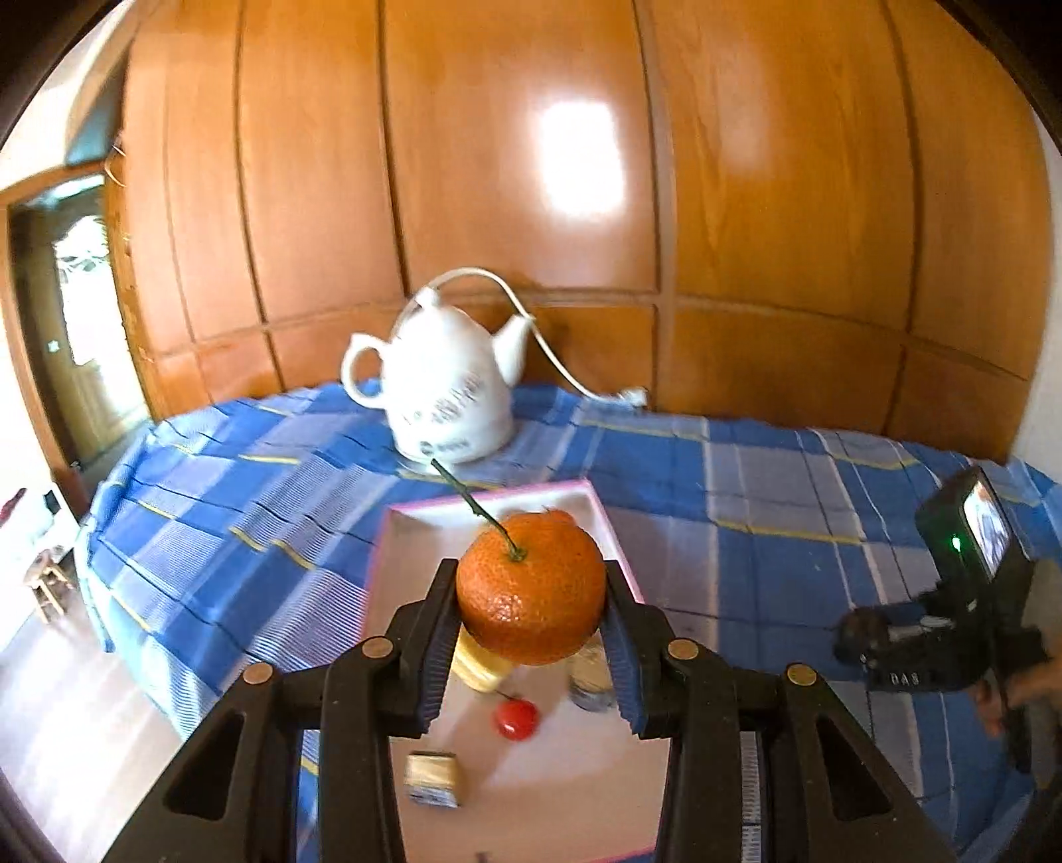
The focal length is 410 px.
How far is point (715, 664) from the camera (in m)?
0.066
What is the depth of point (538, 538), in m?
0.100
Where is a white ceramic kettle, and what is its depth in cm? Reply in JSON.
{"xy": [449, 392], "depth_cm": 41.0}
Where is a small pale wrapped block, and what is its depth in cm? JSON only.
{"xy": [433, 779], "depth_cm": 15.5}
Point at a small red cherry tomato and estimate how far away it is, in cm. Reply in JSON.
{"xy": [516, 719], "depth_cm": 19.3}
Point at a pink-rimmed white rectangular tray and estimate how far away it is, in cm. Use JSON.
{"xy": [412, 532], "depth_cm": 36.1}
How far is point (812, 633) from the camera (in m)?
0.235
